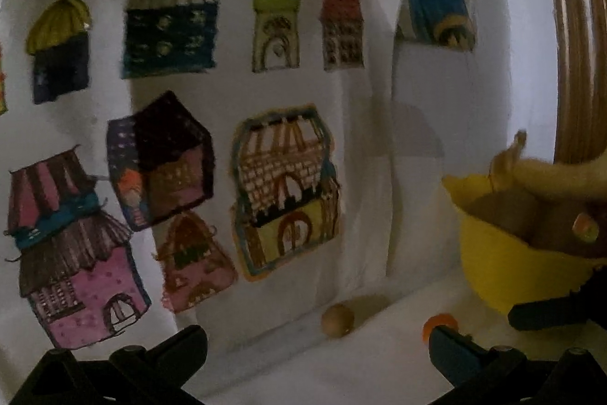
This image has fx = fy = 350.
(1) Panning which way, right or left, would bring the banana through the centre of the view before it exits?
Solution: right
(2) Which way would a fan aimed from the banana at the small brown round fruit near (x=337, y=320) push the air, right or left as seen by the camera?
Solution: left
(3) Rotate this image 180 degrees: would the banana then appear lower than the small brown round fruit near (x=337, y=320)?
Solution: yes
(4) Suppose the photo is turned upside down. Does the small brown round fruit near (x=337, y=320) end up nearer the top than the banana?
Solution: yes
